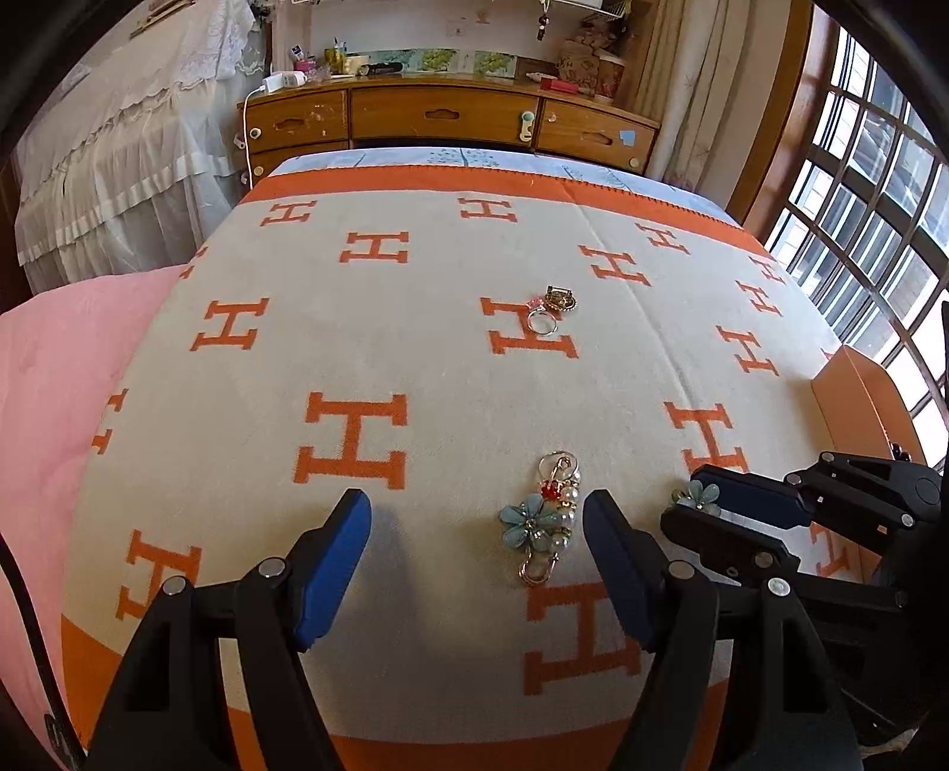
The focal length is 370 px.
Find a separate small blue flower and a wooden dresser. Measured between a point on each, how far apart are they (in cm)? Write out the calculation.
Separate small blue flower: at (528, 523), depth ~ 11.8 cm
Wooden dresser: at (370, 111), depth ~ 69.5 cm
Difference across the image ~ 84.5 cm
Depth difference = 69.5 - 11.8 = 57.7 cm
Total distance = sqrt(difference across the image**2 + depth difference**2) = sqrt(84.5**2 + 57.7**2) = 102.3 cm
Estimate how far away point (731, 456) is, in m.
0.15
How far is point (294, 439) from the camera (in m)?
0.14
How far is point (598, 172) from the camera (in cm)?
40.0
